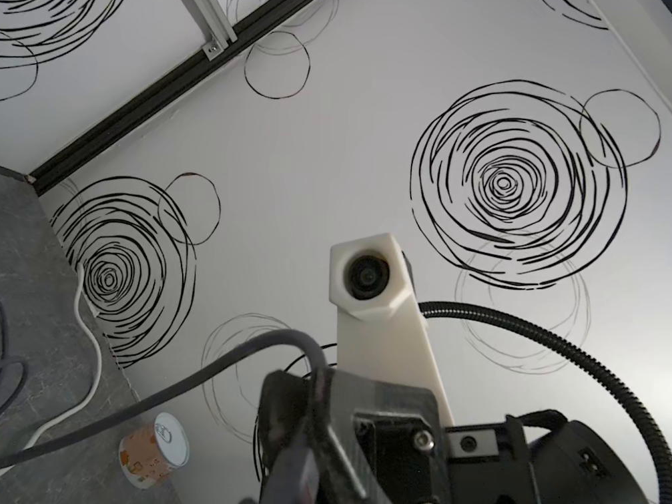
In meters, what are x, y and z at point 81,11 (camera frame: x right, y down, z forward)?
(-0.345, -0.304, 0.586)

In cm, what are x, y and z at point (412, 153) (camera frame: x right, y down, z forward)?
(12.3, -15.1, 75.4)

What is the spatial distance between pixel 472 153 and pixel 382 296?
606 mm

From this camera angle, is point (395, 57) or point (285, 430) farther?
point (395, 57)

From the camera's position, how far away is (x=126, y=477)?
58.4 centimetres

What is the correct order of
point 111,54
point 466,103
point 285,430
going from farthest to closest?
point 466,103 → point 111,54 → point 285,430

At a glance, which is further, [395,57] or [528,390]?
[395,57]

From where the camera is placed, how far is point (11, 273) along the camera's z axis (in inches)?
22.96

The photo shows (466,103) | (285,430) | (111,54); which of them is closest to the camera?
(285,430)

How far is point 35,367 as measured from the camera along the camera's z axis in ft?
1.76

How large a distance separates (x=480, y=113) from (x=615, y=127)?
203 mm

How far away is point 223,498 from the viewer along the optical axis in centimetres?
71.5

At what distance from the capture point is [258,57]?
798 millimetres

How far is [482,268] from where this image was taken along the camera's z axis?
723 millimetres

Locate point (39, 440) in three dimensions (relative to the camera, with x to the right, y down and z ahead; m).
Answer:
(-0.340, 0.202, 0.487)

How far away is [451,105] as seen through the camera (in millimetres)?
758

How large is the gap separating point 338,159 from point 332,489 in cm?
69.4

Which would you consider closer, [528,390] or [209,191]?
[528,390]

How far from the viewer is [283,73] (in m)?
0.79

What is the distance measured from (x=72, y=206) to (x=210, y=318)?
0.33 meters

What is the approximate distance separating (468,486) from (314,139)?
67.2 centimetres

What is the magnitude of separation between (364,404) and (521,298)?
2.160 ft

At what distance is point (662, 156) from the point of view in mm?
722
